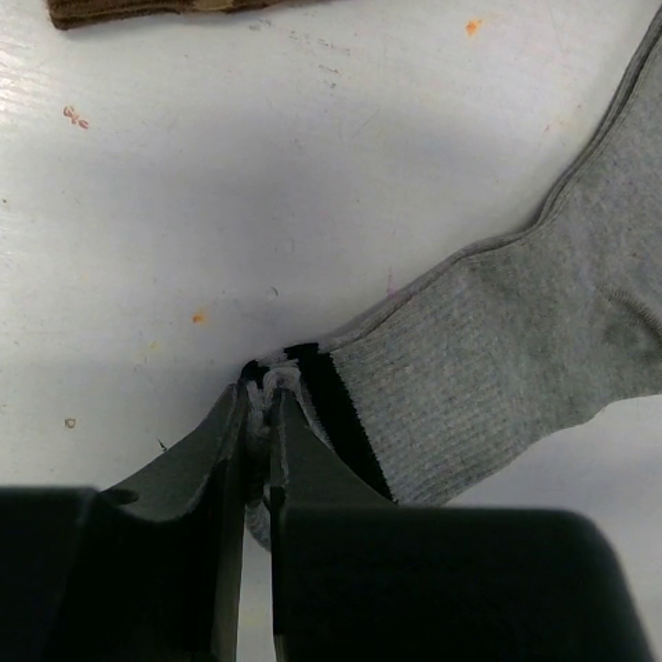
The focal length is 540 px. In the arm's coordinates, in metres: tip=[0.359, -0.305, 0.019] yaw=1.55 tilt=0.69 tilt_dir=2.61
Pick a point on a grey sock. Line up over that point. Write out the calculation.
Grey sock: at (535, 331)
Going straight down, the gripper lands at: (253, 387)
Gap right in the picture ≈ 0.096 m
Gap up in the picture ≈ 0.010 m
Picture right, in the arm's axes = (cos(yaw), sin(yaw)) = (cos(1.55), sin(1.55)) = (0.021, 1.000)
Picture up, in the arm's axes = (-sin(yaw), cos(yaw)) = (-1.000, 0.021)
Move = gap right × picture right + gap up × picture up = 0.096 × (0.021, 1.000) + 0.010 × (-1.000, 0.021) = (-0.008, 0.096) m
Target = tip + move = (0.359, -0.305) + (-0.008, 0.096) = (0.351, -0.209) m
Length of the move = √((-0.008)² + 0.096²) = 0.096 m
Lined up before moving (within 0.02 m)? 0.096 ≥ 0.02, so no
